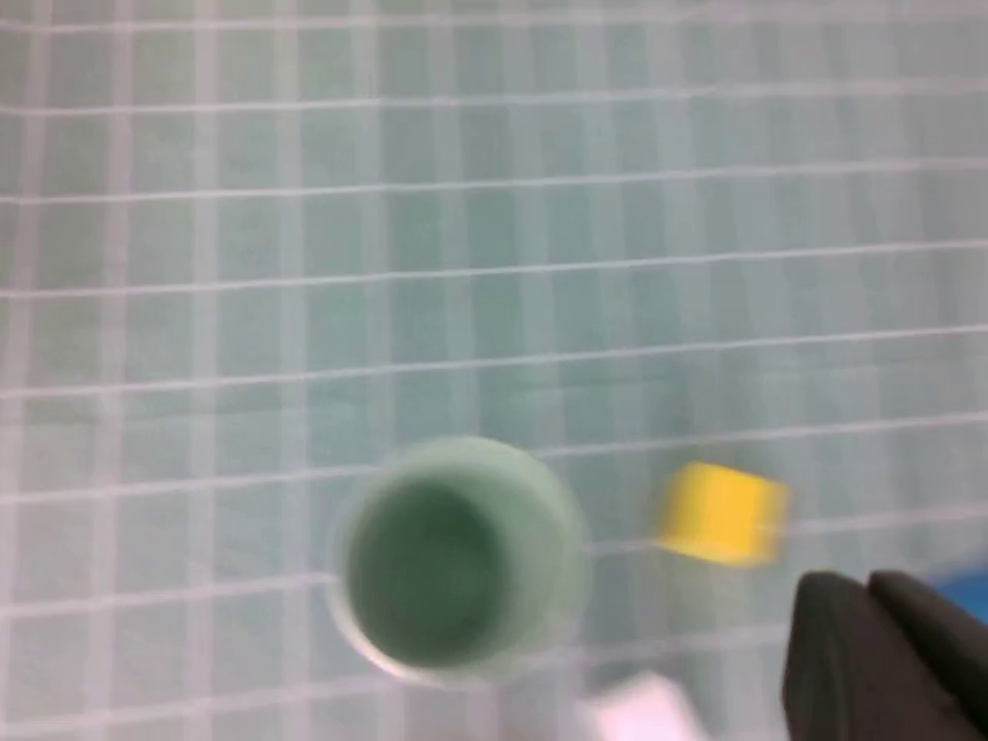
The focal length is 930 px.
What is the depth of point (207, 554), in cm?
41.9
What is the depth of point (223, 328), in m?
0.45
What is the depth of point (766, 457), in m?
0.47
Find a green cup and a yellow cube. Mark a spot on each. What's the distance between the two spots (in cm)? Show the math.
Green cup: at (460, 562), depth ≈ 41.9 cm
Yellow cube: at (726, 513), depth ≈ 43.0 cm
Difference in the image plane ≈ 12.4 cm
Depth difference = 43.0 - 41.9 = 1.1 cm
Straight-line distance = √(difference in the image plane² + depth difference²) = √(12.4² + 1.1²) = 12.4 cm
